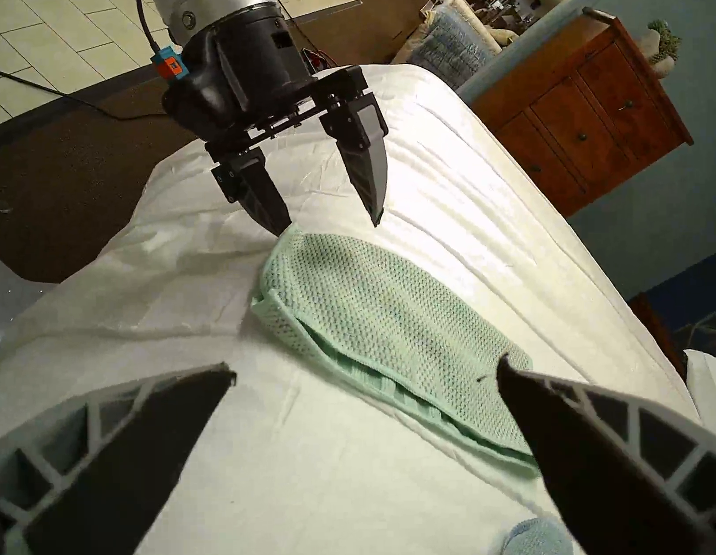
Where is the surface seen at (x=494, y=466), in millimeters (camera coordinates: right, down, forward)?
(97, 134, 299)

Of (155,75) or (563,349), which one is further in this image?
(155,75)

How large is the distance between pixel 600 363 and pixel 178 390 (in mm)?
654

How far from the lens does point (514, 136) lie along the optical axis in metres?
1.745

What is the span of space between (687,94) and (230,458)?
2595 millimetres

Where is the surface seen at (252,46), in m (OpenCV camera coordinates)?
(-0.067, -0.147, 0.259)

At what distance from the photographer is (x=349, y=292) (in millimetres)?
315

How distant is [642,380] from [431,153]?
61.3 centimetres

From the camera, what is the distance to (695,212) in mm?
2249

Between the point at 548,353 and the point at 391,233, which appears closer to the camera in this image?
the point at 391,233

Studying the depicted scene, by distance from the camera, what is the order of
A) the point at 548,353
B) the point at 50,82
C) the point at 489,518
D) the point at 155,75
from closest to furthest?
1. the point at 489,518
2. the point at 548,353
3. the point at 50,82
4. the point at 155,75

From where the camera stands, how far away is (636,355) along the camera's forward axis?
83.8 cm

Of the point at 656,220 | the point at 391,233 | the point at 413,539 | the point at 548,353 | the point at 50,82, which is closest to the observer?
the point at 413,539

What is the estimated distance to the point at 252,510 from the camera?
0.189 metres

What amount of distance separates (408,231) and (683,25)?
225.3cm

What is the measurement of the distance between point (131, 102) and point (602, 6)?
2.016m

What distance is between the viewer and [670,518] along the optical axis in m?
0.056

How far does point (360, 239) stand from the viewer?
1.257 ft

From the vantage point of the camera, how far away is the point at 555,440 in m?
0.088

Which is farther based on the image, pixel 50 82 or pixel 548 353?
pixel 50 82

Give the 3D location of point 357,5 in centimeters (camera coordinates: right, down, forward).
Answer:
(-1.0, -274.8, 406.2)

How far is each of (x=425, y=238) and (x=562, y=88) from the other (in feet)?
5.053

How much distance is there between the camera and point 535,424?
0.314 feet
